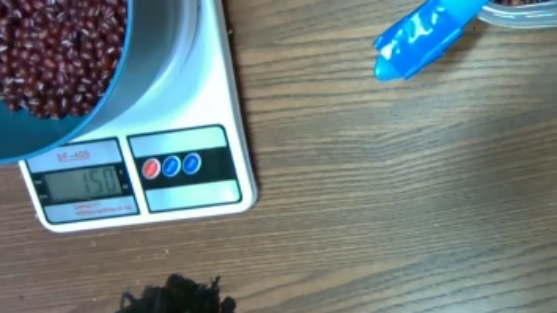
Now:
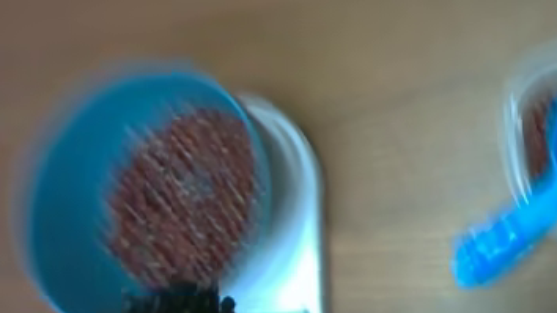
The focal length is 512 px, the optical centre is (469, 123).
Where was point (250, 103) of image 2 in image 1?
out of view
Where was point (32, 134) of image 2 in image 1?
out of view
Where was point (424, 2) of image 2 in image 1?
out of view
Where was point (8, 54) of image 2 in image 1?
out of view
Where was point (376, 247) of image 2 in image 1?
[291, 52]
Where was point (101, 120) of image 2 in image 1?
out of view
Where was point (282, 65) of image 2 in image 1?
out of view
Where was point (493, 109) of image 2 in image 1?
out of view
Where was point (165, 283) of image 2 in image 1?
[38, 101]
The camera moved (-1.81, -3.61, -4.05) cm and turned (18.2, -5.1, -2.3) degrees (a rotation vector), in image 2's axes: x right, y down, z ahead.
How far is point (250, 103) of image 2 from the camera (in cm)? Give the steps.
In image 1: out of view, so can't triangulate
Depth by eye: about 42.8 cm
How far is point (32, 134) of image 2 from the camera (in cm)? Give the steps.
In image 1: out of view, so can't triangulate
Depth by eye: about 45.1 cm
